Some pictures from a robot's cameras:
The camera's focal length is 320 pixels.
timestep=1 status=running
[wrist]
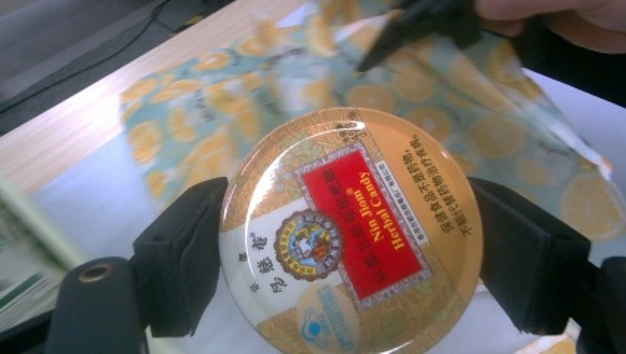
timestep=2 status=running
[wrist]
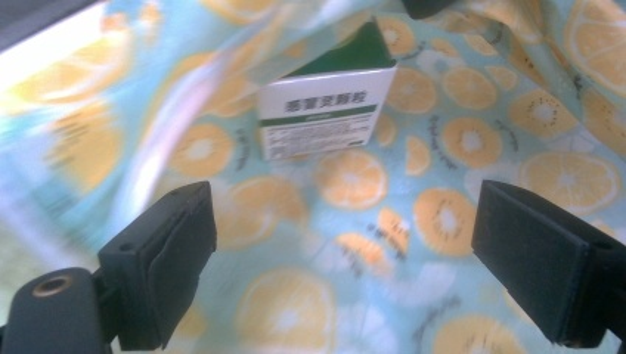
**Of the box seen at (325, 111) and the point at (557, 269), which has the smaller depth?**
The point at (557, 269)

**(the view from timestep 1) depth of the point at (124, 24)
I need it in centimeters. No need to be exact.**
Approx. 145 cm

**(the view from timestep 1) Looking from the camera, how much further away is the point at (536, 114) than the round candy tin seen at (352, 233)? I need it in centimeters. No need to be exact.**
Approx. 14 cm

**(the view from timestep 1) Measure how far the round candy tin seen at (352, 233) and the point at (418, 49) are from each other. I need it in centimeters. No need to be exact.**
Approx. 20 cm

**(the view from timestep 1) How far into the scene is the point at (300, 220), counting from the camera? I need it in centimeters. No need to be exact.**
Approx. 8 cm

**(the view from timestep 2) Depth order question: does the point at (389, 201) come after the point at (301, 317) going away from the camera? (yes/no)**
Yes

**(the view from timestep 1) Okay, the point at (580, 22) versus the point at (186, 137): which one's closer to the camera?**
The point at (580, 22)

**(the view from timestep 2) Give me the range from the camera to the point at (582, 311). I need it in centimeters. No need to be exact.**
Approx. 6 cm

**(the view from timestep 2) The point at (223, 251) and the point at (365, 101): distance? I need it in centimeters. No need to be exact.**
Approx. 12 cm

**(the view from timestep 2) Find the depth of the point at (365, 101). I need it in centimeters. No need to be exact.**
Approx. 19 cm

